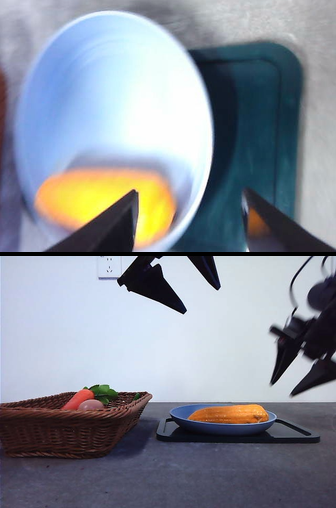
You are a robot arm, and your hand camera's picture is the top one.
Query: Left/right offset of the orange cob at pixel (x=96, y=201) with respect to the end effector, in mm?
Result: Left: 69 millimeters.
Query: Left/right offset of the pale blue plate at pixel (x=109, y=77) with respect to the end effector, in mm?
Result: Left: 71 millimeters.
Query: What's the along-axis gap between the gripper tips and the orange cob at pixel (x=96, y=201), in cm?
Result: Approximately 9 centimeters.
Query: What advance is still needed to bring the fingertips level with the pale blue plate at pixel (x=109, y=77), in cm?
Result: Approximately 17 centimeters.
